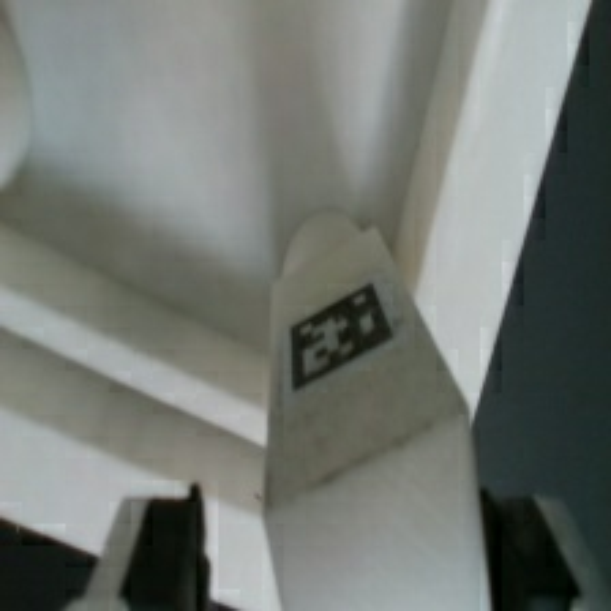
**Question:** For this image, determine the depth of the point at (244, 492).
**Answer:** Maybe 5.3 inches.

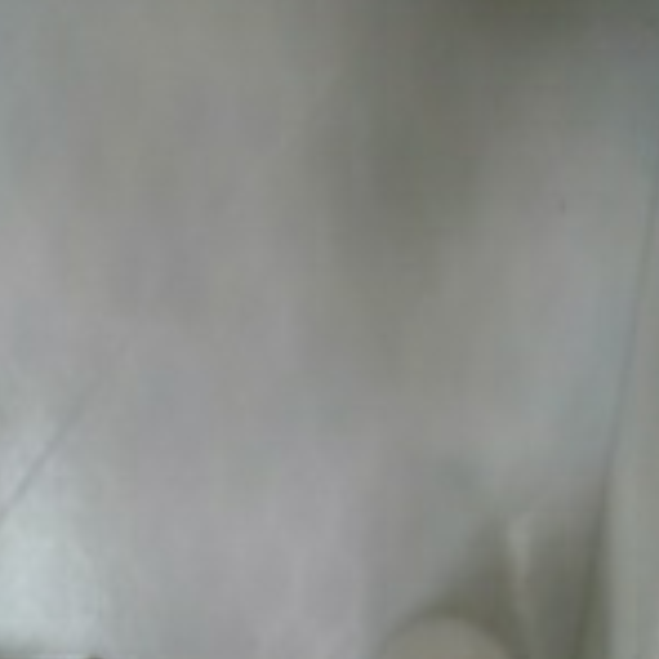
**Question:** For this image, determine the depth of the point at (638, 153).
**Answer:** Maybe 3.9 inches.

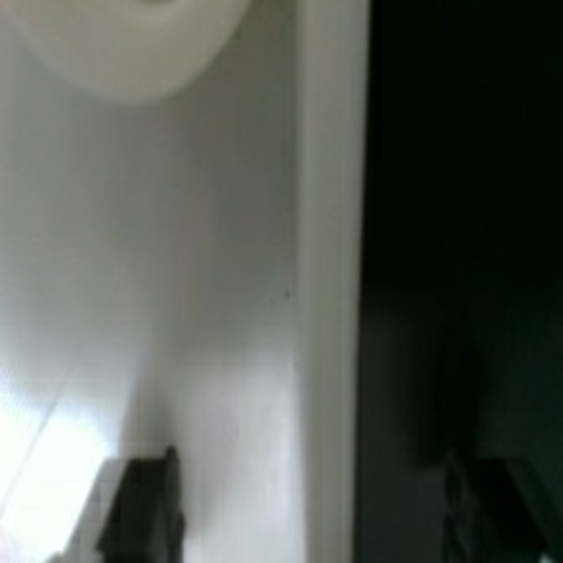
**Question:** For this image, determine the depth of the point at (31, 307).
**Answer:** Maybe 3.2 inches.

